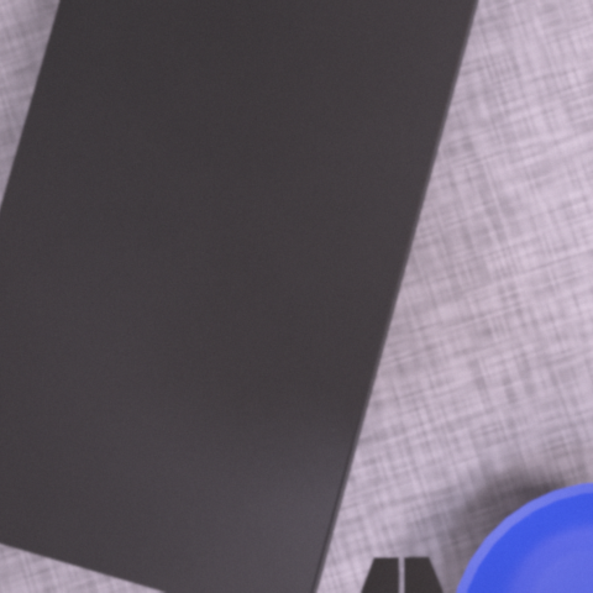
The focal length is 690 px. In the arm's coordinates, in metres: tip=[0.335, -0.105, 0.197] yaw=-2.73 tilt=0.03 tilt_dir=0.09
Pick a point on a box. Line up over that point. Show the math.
Box: at (194, 285)
Where the gripper would land: (407, 469)
Error right in the image ≈ -0.064 m
Error up in the image ≈ 0.065 m
Image right, in the arm's axes = (cos(yaw), sin(yaw)) = (cos(-2.73), sin(-2.73)) = (-0.916, -0.400)
Image up, in the arm's axes = (-sin(yaw), cos(yaw)) = (0.400, -0.916)
Move = error right × image right + error up × image up = -0.064 × (-0.916, -0.400) + 0.065 × (0.400, -0.916) = (0.085, -0.034) m
New position = tip + move = (0.335, -0.105) + (0.085, -0.034) = (0.420, -0.139) m
Distance to move = √(0.085² + (-0.034)²) = 0.092 m
Lined up to begin with (within 0.02 m)? 0.092 ≥ 0.02, so no
